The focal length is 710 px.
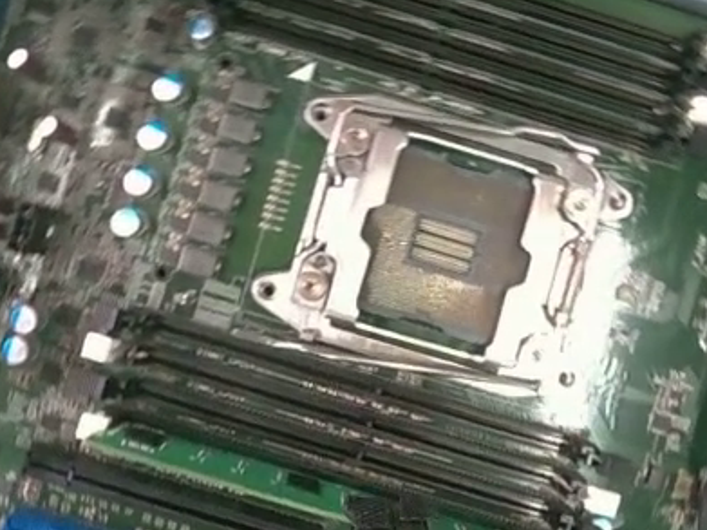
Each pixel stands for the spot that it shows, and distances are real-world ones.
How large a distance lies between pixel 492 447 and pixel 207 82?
14.0 cm

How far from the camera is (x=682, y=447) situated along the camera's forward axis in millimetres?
217

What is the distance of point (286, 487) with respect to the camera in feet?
0.634

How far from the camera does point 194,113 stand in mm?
216

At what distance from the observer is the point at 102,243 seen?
21.6cm

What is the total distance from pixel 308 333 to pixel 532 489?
0.082 metres

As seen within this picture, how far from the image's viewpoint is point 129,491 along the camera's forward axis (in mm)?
205

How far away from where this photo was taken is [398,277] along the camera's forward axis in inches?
8.40

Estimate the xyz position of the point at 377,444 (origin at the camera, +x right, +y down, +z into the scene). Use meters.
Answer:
(0.007, 0.054, 0.215)

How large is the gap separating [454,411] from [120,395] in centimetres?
9.8

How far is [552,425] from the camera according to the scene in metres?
0.216

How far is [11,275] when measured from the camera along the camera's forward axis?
0.215m

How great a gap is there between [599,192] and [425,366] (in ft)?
0.241

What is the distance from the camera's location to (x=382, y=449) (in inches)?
8.45

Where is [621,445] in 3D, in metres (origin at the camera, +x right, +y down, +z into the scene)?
(0.082, 0.055, 0.217)

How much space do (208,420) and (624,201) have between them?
14.2cm

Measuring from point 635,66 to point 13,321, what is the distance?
0.200 meters

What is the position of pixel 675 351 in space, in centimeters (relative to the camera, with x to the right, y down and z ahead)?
(9.9, 2.7, 21.7)
